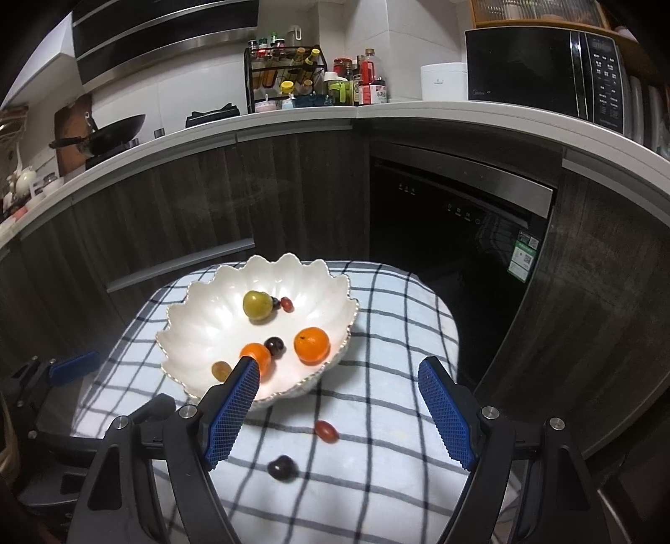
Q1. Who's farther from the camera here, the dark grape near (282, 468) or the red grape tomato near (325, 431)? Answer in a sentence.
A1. Seen from the camera, of the dark grape near (282, 468) and the red grape tomato near (325, 431) the further one is the red grape tomato.

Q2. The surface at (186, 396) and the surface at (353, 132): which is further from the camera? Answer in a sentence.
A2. Of the surface at (186, 396) and the surface at (353, 132), the one sitting further away is the surface at (353, 132).

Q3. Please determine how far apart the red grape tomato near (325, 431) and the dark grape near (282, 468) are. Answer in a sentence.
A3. The distance from the red grape tomato near (325, 431) to the dark grape near (282, 468) is 6.2 cm.

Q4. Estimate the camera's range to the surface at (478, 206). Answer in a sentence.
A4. In this image, the depth of the surface at (478, 206) is roughly 42.6 cm.

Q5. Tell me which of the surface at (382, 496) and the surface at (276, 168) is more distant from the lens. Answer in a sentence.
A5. Looking at the surface at (382, 496) and the surface at (276, 168), the one further back is the surface at (276, 168).

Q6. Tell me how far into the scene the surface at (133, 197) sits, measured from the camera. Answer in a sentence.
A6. From the lens, the surface at (133, 197) is about 54.1 cm away.

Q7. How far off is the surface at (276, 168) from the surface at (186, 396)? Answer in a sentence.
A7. Taking depth into account, the surface at (186, 396) and the surface at (276, 168) are 64.7 cm apart.

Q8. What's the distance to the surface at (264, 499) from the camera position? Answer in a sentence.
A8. Seen from the camera, the surface at (264, 499) lies at a depth of 18.3 cm.

